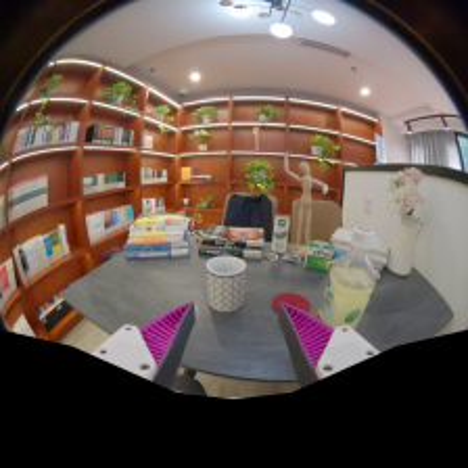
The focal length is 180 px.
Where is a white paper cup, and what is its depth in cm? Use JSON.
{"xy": [224, 274], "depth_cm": 32.1}
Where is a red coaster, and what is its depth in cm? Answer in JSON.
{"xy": [295, 299], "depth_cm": 38.4}
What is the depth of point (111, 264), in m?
0.500
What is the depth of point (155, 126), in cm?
210.9
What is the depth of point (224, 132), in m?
2.406
